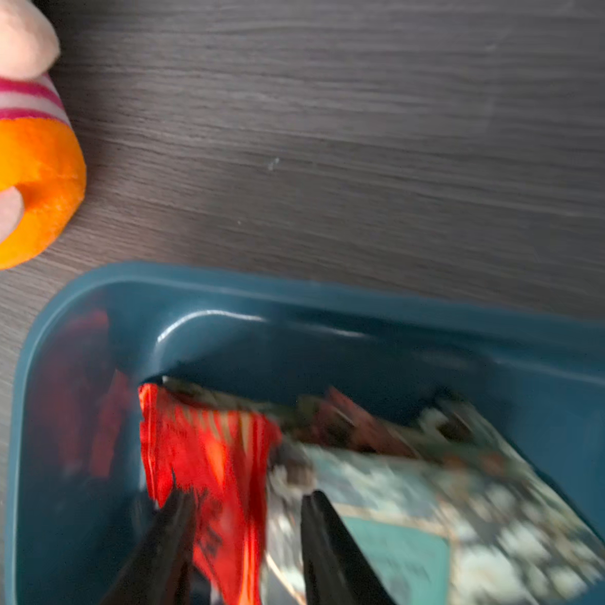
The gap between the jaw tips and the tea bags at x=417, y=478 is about 51 millimeters.
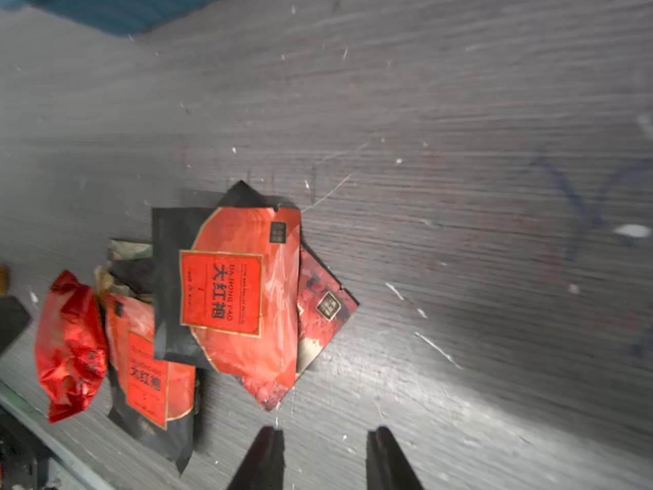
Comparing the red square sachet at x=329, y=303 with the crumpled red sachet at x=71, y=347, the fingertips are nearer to the red square sachet.
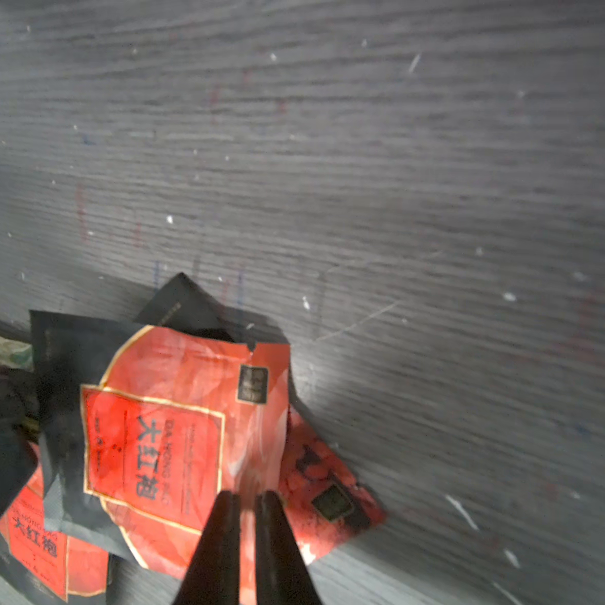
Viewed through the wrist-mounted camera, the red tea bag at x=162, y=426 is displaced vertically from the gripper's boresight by 15 millimeters up.
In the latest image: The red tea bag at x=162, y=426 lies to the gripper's left.
